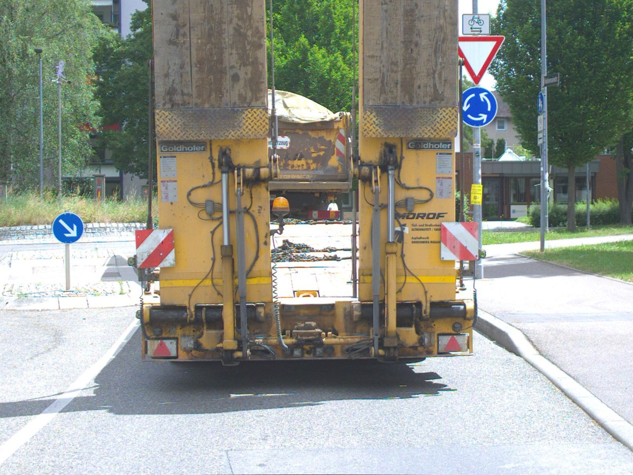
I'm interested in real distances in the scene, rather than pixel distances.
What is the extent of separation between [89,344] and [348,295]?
4186mm

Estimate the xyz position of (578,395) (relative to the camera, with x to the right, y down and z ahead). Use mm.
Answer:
(1964, 1176, 10202)

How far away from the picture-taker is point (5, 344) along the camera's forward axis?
45.2 ft

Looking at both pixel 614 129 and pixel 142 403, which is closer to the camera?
pixel 142 403

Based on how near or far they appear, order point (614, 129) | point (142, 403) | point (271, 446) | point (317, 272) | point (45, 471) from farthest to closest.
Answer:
point (614, 129) > point (317, 272) > point (142, 403) > point (271, 446) > point (45, 471)

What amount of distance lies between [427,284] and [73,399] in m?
2.77

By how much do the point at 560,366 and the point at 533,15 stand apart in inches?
1110

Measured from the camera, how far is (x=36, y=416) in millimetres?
9403

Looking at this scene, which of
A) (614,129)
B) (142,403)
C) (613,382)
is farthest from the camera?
(614,129)

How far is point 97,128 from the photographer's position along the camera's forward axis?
72194 millimetres

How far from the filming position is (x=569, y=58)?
37531 mm

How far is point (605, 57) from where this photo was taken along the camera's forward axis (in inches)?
1481

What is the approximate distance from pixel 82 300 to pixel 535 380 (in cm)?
796

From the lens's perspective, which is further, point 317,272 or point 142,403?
point 317,272

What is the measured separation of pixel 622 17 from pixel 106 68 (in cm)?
3750

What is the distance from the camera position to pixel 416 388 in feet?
34.2

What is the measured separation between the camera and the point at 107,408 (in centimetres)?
980

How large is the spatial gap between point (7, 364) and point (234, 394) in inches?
114

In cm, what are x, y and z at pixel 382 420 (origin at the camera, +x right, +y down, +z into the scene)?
(46, 129, 959)

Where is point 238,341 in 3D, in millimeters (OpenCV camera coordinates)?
(-569, 754, 9875)

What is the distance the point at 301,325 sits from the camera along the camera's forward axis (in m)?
10.3

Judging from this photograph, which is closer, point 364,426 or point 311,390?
point 364,426

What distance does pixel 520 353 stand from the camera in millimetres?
12830
